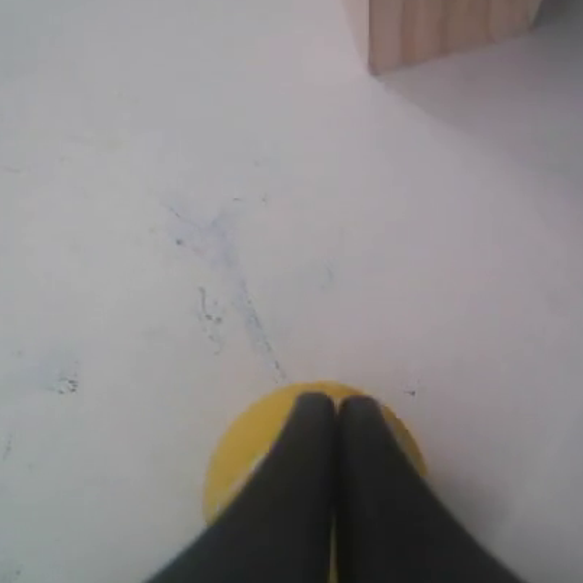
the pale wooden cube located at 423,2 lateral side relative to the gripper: right
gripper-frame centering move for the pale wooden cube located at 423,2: 2.8 centimeters to the right / 7.0 centimeters up
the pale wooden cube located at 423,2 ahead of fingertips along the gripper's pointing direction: 13.0 centimeters
